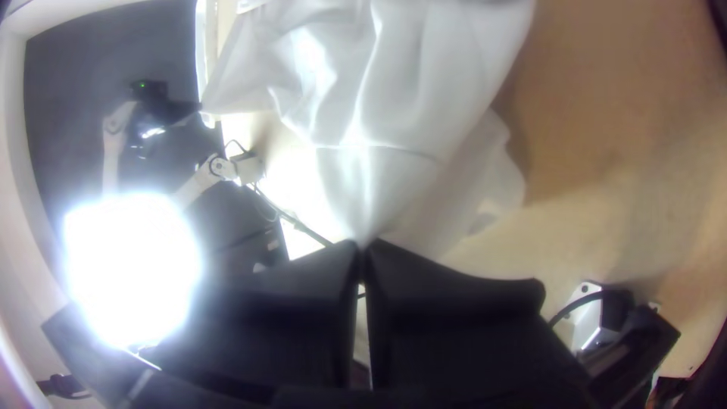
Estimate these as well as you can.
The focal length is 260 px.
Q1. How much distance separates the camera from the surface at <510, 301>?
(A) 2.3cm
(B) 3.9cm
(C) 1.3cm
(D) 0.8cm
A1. (B) 3.9cm

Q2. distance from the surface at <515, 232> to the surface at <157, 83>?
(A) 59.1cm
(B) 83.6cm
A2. (A) 59.1cm

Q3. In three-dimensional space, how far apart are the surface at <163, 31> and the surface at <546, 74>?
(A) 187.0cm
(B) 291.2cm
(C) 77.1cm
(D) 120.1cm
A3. (A) 187.0cm

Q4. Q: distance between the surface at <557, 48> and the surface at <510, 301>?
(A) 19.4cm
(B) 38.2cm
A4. (A) 19.4cm

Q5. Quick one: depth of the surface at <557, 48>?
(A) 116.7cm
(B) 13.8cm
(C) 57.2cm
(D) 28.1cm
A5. (B) 13.8cm

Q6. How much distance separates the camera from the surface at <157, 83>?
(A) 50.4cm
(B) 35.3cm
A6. (B) 35.3cm

